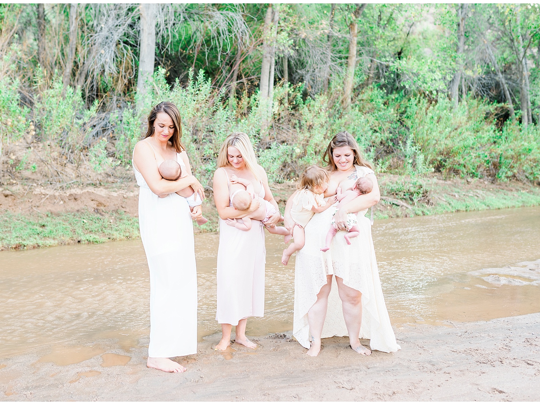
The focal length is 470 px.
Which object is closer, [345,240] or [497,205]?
[345,240]

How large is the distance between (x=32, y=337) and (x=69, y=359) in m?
0.88

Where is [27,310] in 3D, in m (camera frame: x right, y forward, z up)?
(-2.72, 5.17, -1.22)

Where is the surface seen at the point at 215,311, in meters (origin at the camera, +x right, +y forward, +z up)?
(-0.61, 5.16, -1.21)

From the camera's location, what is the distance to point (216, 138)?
36.7ft

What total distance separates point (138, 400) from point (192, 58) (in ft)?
46.5

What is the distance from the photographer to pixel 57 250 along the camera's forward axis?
8.67 m

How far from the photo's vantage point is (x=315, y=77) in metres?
16.9

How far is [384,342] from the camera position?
12.4 feet

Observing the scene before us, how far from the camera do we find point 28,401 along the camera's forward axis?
3027 millimetres

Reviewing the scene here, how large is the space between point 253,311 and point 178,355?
2.62 ft

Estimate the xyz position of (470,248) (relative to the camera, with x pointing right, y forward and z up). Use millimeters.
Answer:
(3715, 8732, -852)

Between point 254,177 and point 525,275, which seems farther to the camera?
point 525,275

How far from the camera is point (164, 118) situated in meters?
3.61

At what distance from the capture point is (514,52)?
22.2 meters

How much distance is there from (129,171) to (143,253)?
3991 millimetres

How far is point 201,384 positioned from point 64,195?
8.52 m

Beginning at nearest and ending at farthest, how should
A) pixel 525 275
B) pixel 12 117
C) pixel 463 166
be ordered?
pixel 525 275, pixel 12 117, pixel 463 166

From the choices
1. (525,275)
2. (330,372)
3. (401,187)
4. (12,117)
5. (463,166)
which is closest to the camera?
(330,372)

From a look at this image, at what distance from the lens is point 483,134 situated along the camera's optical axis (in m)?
18.5

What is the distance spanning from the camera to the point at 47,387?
3.21 m

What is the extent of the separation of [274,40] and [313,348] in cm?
1219

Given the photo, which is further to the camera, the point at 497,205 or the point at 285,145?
the point at 497,205
